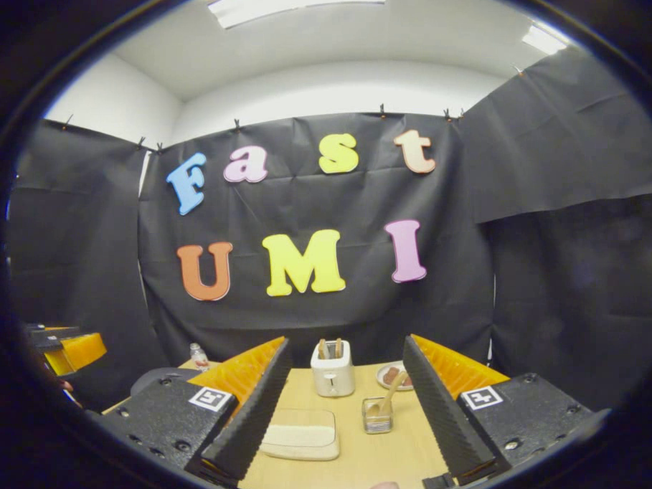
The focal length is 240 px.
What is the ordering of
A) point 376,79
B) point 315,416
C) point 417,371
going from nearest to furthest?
point 417,371 < point 315,416 < point 376,79

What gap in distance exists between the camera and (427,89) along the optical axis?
131.2 centimetres

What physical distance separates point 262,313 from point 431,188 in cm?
107.6

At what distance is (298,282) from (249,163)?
740 mm

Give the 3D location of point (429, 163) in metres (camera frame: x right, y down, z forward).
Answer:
(0.563, -0.515, 1.117)

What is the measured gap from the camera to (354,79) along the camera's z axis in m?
1.386

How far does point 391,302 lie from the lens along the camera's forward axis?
38.46 inches

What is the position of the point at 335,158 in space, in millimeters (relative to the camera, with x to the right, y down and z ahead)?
(42, -515, 1136)

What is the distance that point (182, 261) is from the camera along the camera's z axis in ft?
3.196

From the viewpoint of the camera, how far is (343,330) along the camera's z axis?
3.157 feet

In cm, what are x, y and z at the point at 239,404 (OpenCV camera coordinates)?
(-3.8, 7.3, 6.8)

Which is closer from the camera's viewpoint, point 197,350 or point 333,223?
point 197,350

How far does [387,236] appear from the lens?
1.040 metres

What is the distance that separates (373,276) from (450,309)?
1.415 ft

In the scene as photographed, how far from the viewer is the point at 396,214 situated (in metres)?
1.065

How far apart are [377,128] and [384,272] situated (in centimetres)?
94.2

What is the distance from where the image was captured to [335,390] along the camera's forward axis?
23.27 inches

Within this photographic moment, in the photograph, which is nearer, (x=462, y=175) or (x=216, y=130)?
(x=462, y=175)

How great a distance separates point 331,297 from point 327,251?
238 millimetres

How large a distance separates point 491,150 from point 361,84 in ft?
3.792

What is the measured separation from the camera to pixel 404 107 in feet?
4.146

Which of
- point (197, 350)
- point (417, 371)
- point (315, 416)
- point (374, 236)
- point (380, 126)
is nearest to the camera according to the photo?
point (417, 371)
